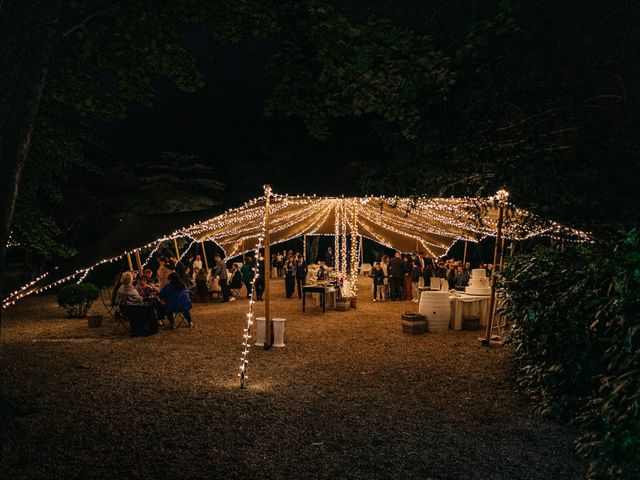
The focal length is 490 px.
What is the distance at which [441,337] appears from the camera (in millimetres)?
8820

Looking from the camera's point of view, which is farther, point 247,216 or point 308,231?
point 308,231

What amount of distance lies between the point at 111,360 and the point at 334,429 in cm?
399

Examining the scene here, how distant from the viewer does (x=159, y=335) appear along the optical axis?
8.87 m

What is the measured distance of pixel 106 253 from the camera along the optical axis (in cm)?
983

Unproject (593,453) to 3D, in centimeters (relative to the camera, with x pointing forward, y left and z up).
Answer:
(238, -132, -103)

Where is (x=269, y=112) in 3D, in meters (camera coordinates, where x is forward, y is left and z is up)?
(5.80, 0.60, 1.50)

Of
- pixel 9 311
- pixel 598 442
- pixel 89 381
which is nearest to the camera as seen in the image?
pixel 598 442

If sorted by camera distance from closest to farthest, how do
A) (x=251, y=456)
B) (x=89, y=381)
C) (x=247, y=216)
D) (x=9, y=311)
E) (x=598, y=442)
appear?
(x=598, y=442) < (x=251, y=456) < (x=89, y=381) < (x=247, y=216) < (x=9, y=311)

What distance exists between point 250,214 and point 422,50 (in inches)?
236

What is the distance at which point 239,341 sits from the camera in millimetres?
8367

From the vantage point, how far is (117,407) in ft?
16.2

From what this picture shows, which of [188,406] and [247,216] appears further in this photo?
[247,216]

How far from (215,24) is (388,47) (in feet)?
6.88

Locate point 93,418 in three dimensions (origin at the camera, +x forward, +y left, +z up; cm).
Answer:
(461, 213, -168)

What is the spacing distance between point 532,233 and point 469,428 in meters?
4.33

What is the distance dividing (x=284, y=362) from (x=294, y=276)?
7638mm

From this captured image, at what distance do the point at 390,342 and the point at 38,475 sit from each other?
5861 millimetres

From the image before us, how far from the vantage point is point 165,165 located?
20281 millimetres

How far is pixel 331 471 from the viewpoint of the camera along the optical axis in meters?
3.62

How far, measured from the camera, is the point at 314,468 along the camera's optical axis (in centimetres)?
366

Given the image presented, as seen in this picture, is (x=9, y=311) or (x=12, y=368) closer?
(x=12, y=368)

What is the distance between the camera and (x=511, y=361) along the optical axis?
7.05 m
